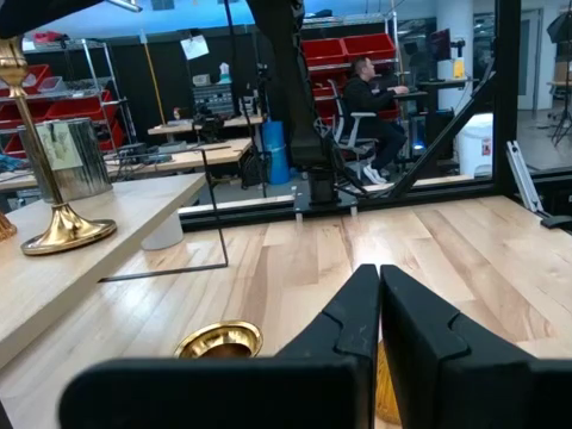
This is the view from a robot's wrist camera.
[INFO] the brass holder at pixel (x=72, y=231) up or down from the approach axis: down
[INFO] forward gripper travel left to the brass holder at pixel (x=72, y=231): 196 millimetres
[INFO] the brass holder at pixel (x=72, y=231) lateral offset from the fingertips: left: 236 millimetres
